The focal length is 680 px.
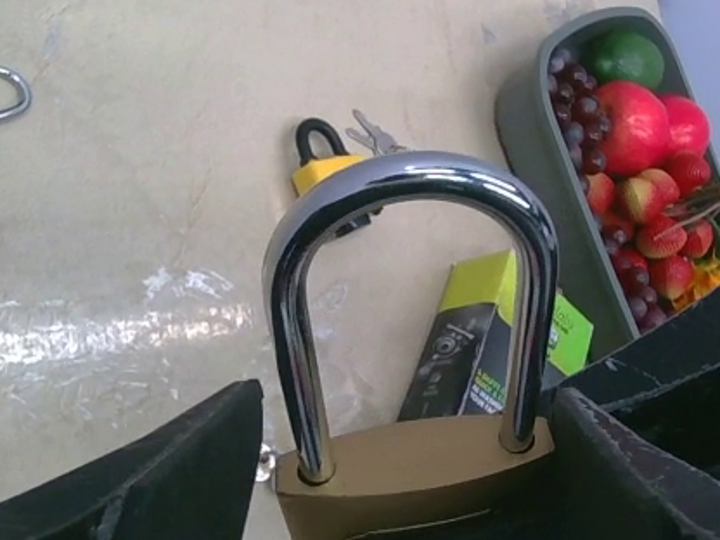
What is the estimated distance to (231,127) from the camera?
0.384m

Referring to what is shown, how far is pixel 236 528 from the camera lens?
130 millimetres

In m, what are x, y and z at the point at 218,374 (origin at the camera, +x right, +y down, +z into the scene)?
(-0.071, 0.053, 0.351)

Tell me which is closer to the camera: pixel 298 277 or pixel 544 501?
pixel 298 277

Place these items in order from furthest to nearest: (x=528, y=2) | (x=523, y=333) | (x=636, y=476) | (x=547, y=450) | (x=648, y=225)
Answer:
(x=528, y=2), (x=648, y=225), (x=547, y=450), (x=523, y=333), (x=636, y=476)

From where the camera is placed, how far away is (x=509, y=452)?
0.135 meters

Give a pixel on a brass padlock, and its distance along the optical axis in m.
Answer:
(395, 480), 0.134 m

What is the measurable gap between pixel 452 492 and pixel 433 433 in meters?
0.013

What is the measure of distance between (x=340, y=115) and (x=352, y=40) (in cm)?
5.7

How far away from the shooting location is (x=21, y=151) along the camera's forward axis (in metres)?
0.317

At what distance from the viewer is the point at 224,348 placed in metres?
0.355

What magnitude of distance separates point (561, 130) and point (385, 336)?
214 mm

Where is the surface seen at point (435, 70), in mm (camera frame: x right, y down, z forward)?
(56, -147, 497)

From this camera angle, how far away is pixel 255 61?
0.402 m

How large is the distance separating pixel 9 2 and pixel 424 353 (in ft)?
0.932

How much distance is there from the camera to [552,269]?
0.102 metres

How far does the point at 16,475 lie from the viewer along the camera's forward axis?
290 millimetres

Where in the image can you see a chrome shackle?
(412, 201)

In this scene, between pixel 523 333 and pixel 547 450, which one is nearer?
pixel 523 333
